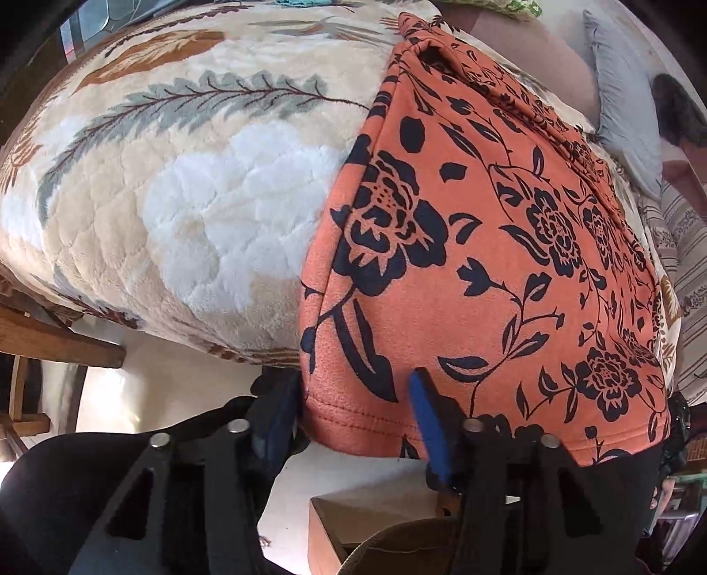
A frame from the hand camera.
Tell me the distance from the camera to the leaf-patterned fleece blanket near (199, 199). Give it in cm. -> 10.4
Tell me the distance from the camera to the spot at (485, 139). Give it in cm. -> 15.1
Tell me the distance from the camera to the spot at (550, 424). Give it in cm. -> 14.2
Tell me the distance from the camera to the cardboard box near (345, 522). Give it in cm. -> 43.1
